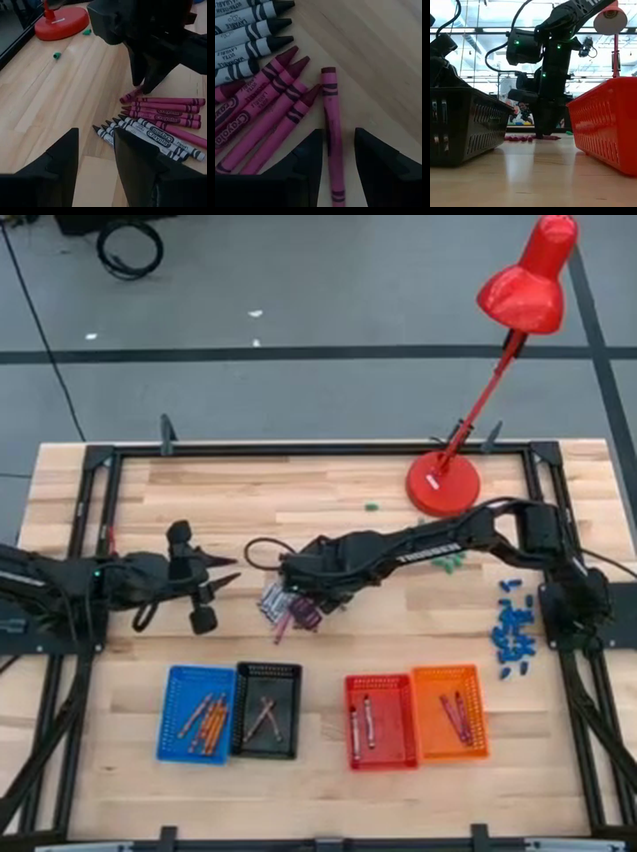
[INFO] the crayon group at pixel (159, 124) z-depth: 21.8 centimeters
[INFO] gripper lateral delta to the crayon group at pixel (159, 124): right by 8.0 centimeters
